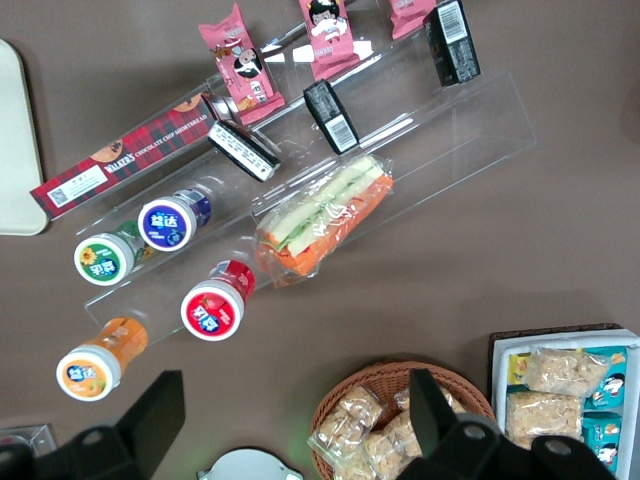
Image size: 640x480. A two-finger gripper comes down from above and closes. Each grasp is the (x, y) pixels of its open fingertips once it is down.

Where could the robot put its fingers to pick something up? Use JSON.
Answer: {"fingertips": [[185, 280], [252, 320]]}

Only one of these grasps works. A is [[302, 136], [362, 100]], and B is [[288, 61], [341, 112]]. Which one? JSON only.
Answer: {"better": "A", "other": "finger_hits_object"}

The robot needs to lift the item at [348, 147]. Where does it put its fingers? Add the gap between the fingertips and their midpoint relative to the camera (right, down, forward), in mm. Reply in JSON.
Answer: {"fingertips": [[311, 132], [353, 105]], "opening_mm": 53, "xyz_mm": [8, -130, 412]}

